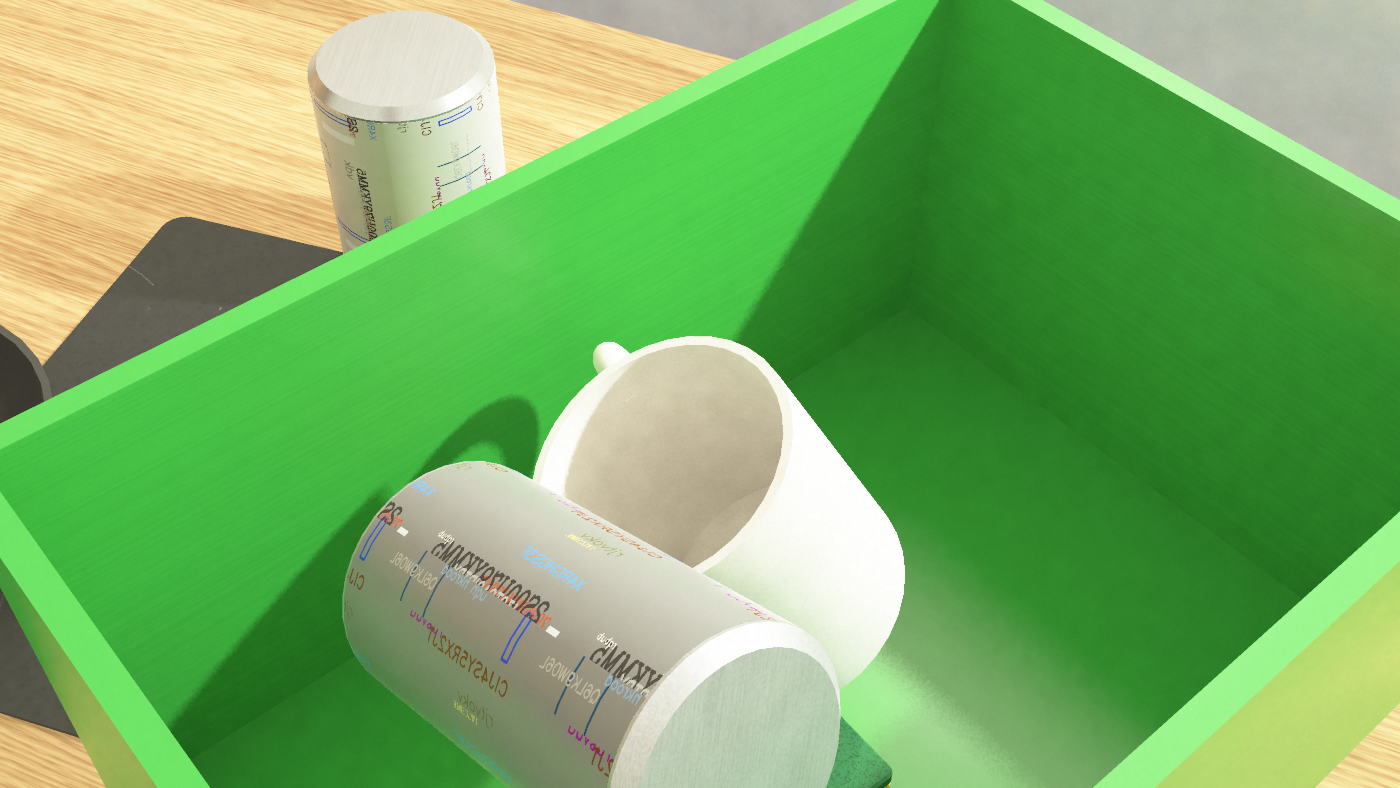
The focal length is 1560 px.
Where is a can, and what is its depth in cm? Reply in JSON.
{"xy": [404, 118], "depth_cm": 59.7}
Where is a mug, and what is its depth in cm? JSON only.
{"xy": [708, 470], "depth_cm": 51.6}
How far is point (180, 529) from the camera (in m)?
0.459
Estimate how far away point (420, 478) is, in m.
0.401
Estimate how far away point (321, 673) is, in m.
0.547
